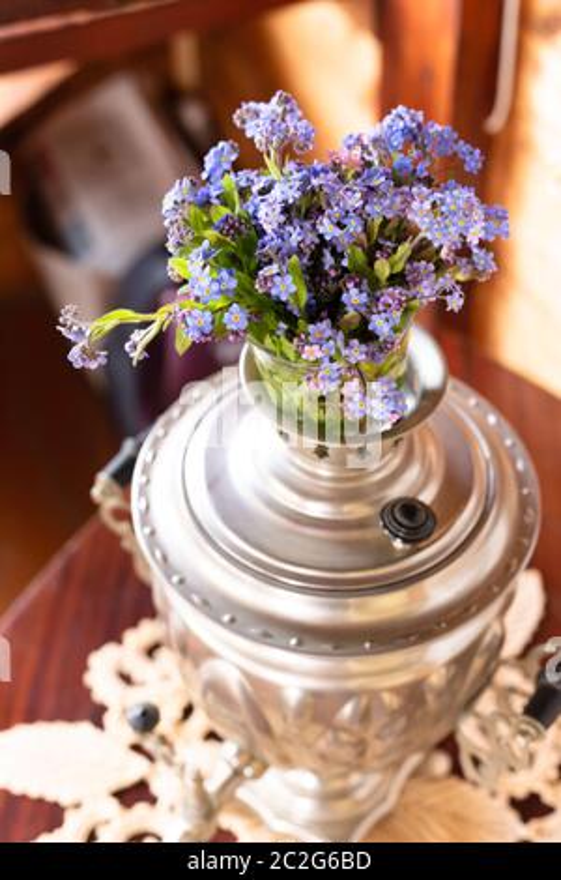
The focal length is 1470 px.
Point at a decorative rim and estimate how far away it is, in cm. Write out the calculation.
Position in the image: (361, 639)
Endpoints: (148, 557), (537, 534)
Size in pixels = √((537 − 148)² + (557 − 534)²) = 390 px
True size ≈ 21.8 cm
Distance = focal length × true size ÷ size in pixels = 1470 × 21.8 ÷ 390 = 82.2 cm
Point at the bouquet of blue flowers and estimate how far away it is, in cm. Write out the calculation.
Position in the image: (318, 253)
Endpoints: (60, 328), (502, 208)
Size in pixels = √((502 − 60)² + (328 − 208)²) = 458 px
True size ≈ 22.6 cm
Distance = focal length × true size ÷ size in pixels = 1470 × 22.6 ÷ 458 = 72.5 cm
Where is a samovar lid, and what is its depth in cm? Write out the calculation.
Position in the image: (335, 519)
Endpoints: (133, 512), (537, 519)
Size in pixels = √((537 − 133)² + (519 − 512)²) = 404 px
True size ≈ 22.4 cm
Distance = focal length × true size ÷ size in pixels = 1470 × 22.4 ÷ 404 = 81.5 cm
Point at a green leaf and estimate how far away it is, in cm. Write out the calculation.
Position in the image: (116, 321)
Endpoints: (90, 330), (158, 313)
Size in pixels = √((158 − 90)² + (330 − 313)²) = 70 px
True size ≈ 3.4 cm
Distance = focal length × true size ÷ size in pixels = 1470 × 3.4 ÷ 70 = 71.4 cm
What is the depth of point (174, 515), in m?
0.84
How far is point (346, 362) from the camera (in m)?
0.72
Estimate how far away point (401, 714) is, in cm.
83.6
